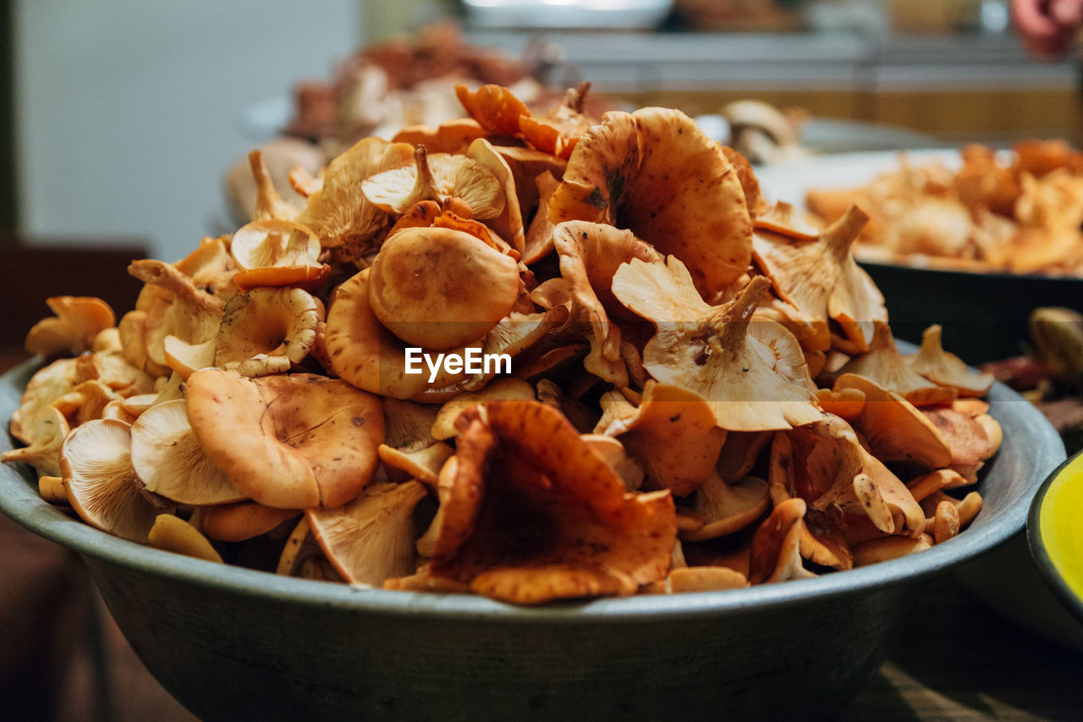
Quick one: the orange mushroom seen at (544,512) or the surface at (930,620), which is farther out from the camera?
the surface at (930,620)
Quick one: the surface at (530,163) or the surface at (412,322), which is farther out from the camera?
the surface at (530,163)
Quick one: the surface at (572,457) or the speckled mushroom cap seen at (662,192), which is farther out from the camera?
the speckled mushroom cap seen at (662,192)
